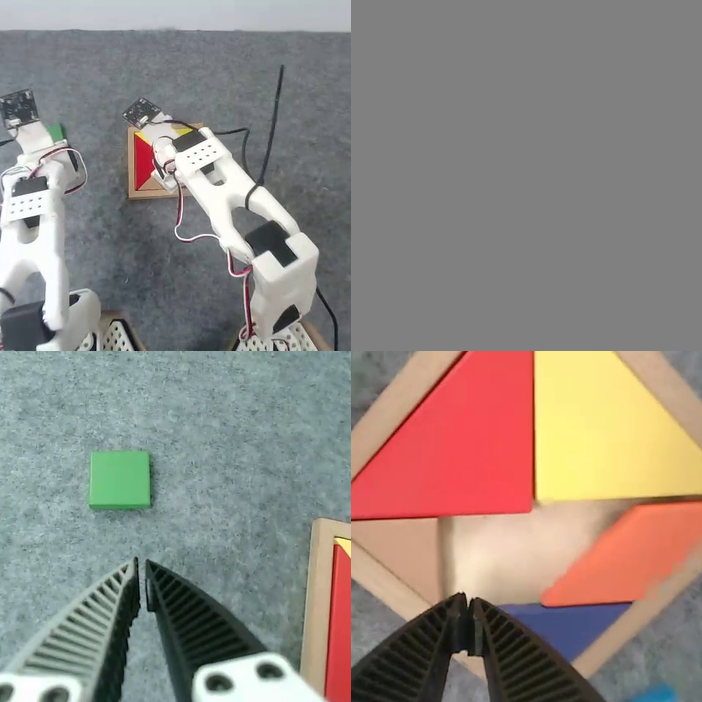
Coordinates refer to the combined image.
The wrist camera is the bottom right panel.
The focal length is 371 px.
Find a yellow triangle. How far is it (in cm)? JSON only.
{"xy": [611, 433], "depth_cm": 12.7}
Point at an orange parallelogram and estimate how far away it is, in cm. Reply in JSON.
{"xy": [644, 552], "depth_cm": 13.8}
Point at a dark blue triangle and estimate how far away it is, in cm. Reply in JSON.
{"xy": [570, 626], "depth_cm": 14.3}
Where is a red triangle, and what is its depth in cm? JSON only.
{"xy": [464, 449], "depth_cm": 12.5}
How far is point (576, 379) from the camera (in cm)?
12.3
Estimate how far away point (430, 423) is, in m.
0.123
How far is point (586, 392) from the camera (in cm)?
12.4
